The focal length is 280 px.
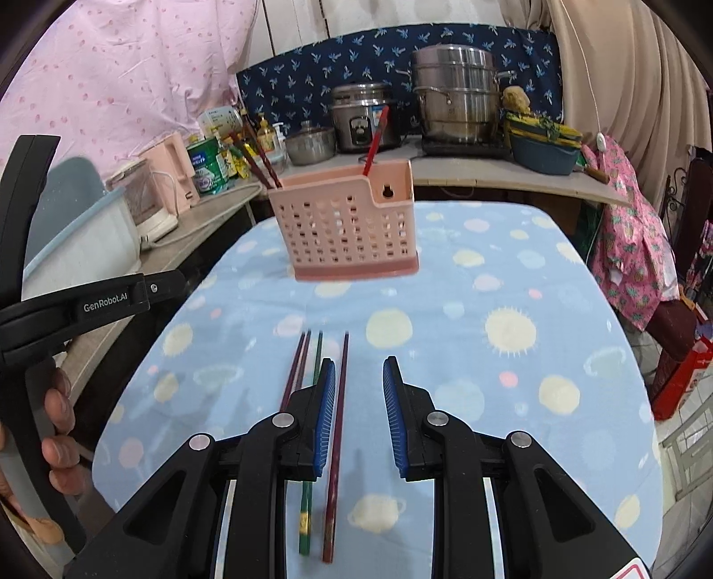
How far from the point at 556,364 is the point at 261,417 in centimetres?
30.8

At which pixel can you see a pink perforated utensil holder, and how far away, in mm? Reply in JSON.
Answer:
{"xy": [352, 223], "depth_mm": 337}

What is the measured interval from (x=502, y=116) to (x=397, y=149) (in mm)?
412

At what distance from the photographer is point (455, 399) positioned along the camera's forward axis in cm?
23.0

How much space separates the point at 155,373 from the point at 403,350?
1.134 ft

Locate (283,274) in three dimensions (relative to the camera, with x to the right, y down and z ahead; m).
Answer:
(-0.122, -0.041, 0.438)

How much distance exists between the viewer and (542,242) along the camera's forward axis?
38.7 cm

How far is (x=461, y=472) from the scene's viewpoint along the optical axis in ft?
0.18

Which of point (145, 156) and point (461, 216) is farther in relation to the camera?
point (145, 156)

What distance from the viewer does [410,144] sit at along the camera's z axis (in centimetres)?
91.5

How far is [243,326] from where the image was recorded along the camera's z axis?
355 millimetres

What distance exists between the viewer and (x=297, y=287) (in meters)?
0.40

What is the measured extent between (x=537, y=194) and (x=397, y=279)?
1.830 ft

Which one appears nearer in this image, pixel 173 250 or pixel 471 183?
pixel 173 250

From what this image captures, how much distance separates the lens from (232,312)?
0.38 m

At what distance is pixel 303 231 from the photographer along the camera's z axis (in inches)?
14.03

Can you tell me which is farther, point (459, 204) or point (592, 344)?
point (459, 204)

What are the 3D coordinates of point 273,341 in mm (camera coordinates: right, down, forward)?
(-104, 52, 325)
